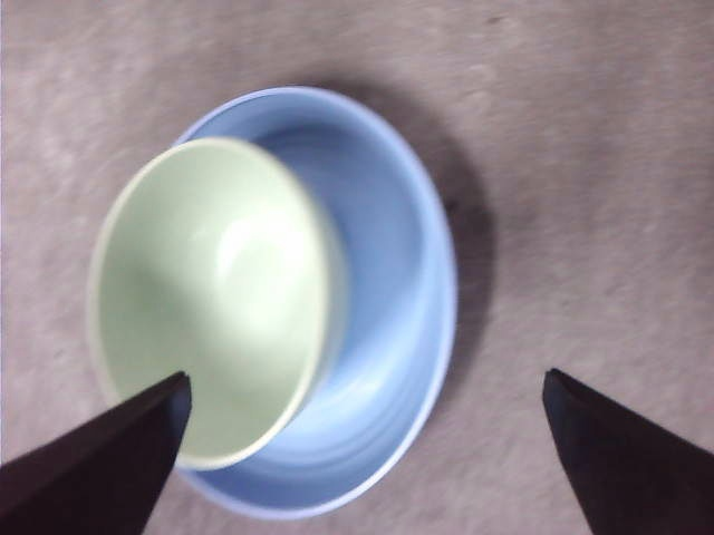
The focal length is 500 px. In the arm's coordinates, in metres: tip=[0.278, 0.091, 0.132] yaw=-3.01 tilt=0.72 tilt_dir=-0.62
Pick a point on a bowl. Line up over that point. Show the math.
Bowl: pixel (216, 281)
Going straight down, the gripper lands at: (500, 358)
Offset right in the picture ≈ -0.154 m
Offset up in the picture ≈ 0.034 m
Picture right, in the arm's axes = (cos(yaw), sin(yaw)) = (cos(-3.01), sin(-3.01)) = (-0.991, -0.131)
Picture up, in the arm's axes = (-sin(yaw), cos(yaw)) = (0.131, -0.991)
Move = offset right * picture right + offset up * picture up = -0.154 * (-0.991, -0.131) + 0.034 * (0.131, -0.991) = (0.157, -0.014) m
New position = tip + move = (0.278, 0.091) + (0.157, -0.014) = (0.435, 0.077) m
Distance to move = sqrt(0.157^2 + (-0.014)^2) = 0.158 m
Lined up before the move (within 0.02 m)? 0.158 >= 0.02, so no
